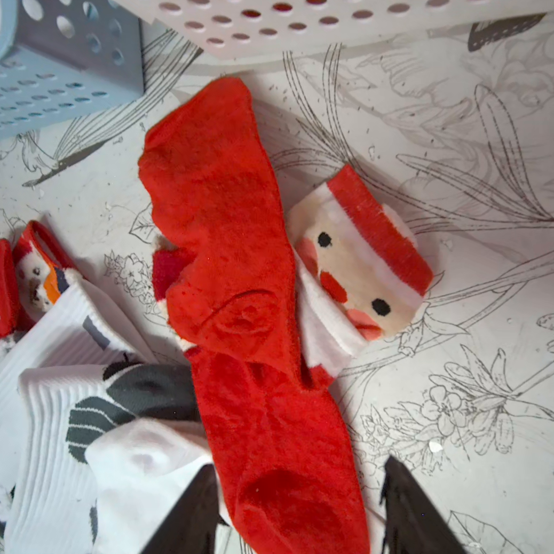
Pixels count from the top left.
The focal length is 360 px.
To slide the white sock located at 84,399 toward the centre of the photo, which side of it should I push, right or left?
Left.
Which side edge, right or left, could the white sock located at 84,399 reach only after the longer sideways trip?
Right.
